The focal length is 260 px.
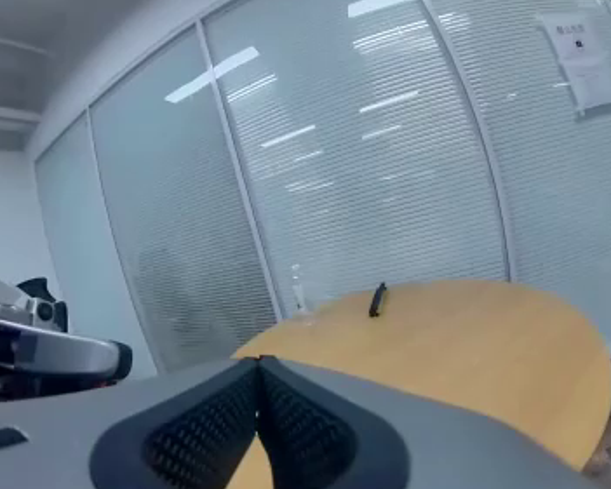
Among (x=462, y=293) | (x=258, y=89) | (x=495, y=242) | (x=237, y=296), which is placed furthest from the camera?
(x=237, y=296)

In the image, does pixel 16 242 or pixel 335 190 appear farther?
pixel 16 242

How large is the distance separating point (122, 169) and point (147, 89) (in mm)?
562

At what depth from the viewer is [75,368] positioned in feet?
0.389

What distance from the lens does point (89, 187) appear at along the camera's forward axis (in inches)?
62.08

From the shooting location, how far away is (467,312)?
0.725m

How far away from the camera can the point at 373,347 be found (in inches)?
27.79

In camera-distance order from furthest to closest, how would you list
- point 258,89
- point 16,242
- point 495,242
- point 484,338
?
point 16,242 > point 258,89 > point 495,242 > point 484,338

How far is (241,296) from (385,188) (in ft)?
3.004

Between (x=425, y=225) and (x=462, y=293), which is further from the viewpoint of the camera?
(x=425, y=225)

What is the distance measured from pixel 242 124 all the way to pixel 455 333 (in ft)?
4.044

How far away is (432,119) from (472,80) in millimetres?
260

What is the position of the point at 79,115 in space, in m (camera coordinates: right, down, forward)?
(-1.773, -1.034, 1.488)

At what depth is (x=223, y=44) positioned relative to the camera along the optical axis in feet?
3.816

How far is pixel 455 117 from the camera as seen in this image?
1.004m

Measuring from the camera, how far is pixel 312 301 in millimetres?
979

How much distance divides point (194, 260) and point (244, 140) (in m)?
0.739

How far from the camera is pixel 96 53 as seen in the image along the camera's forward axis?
134.9 cm

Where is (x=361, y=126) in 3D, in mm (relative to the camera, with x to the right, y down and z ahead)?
(256, -516, 1100)

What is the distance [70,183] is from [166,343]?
156.6cm

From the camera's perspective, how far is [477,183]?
1.033m

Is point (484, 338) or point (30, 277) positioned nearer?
point (484, 338)

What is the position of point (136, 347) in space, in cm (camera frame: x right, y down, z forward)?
(-126.6, 81.4, 169.7)
